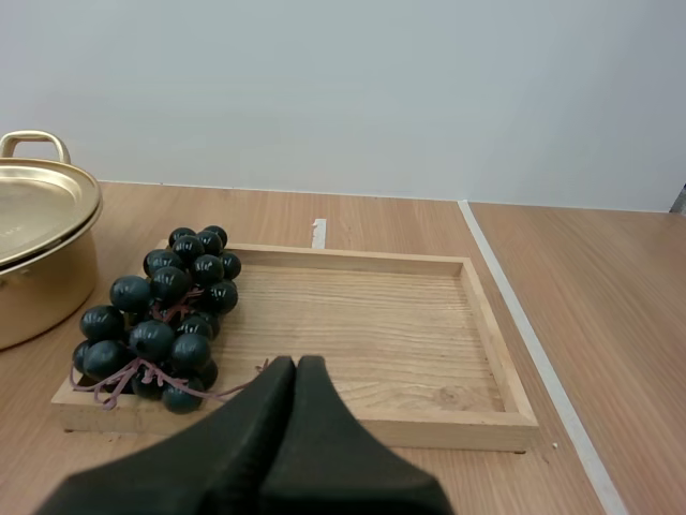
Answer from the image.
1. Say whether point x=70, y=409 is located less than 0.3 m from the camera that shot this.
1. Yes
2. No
1
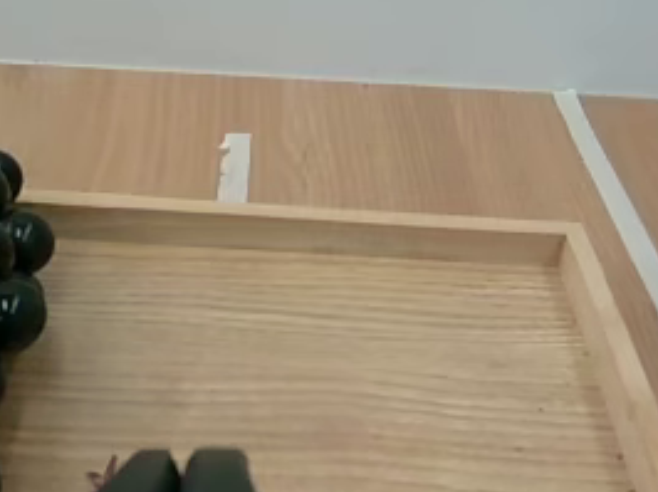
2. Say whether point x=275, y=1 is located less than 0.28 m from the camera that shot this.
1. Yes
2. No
2
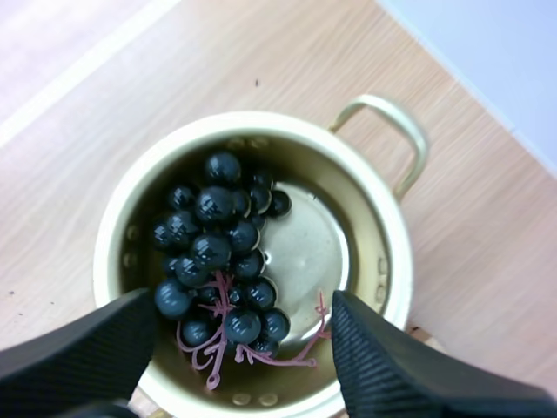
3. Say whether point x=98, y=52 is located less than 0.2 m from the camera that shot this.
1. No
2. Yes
1
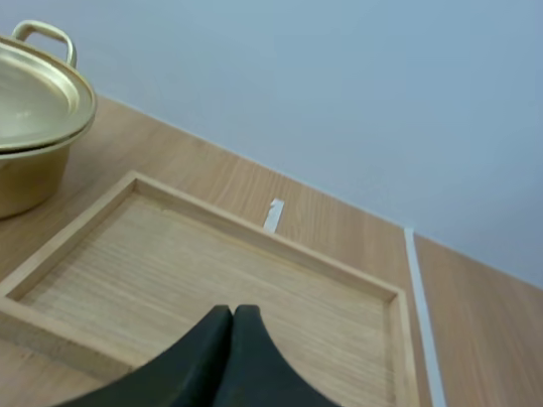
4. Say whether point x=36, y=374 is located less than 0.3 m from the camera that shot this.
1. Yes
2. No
1
